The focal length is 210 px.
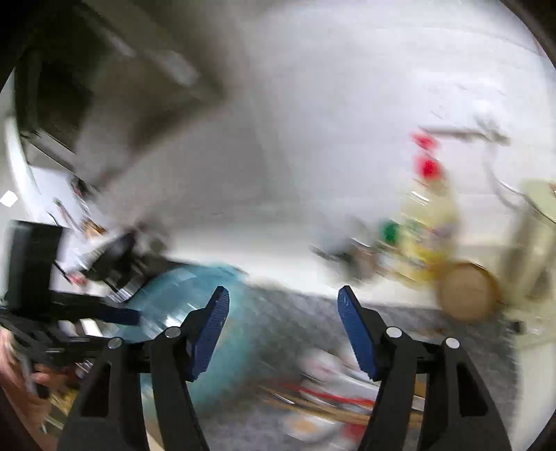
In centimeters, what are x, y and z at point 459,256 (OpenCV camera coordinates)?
(35.9, 4.1, 32.6)

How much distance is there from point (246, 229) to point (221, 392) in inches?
16.27

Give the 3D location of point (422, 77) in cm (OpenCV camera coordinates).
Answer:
(21.6, -24.7, 20.9)

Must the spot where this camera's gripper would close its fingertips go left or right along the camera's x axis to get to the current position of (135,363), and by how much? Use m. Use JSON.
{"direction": "left", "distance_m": 0.058}

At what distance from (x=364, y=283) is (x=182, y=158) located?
0.558 metres

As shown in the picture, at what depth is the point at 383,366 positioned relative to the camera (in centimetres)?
5.7

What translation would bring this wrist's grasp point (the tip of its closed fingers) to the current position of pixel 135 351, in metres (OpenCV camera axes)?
(-0.061, 0.010, -0.068)

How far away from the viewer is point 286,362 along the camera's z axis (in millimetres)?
310

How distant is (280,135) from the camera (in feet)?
1.249

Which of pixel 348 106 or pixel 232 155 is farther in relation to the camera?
pixel 232 155

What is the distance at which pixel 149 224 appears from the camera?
84.7 centimetres

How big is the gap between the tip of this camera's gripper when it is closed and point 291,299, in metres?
0.308

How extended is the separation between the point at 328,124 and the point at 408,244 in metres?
0.245

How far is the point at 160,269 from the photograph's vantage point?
713 millimetres

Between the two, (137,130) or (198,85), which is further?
(137,130)

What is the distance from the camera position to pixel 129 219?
94.2 centimetres

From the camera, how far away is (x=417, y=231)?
278mm

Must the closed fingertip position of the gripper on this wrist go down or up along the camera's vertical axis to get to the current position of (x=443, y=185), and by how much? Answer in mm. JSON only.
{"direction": "up", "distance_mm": 112}

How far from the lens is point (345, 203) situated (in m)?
0.412

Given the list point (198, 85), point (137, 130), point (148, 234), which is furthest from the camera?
point (148, 234)

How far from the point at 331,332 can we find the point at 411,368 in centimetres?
31.2

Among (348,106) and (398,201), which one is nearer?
(348,106)

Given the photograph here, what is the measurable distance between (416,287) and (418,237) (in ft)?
0.398

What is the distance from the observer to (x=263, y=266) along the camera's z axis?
0.543 metres

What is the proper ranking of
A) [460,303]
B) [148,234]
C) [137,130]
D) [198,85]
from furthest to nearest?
[148,234], [137,130], [198,85], [460,303]

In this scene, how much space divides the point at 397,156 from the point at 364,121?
0.271 feet

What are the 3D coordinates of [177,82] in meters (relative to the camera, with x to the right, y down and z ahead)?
(-0.189, -0.275, 0.270)
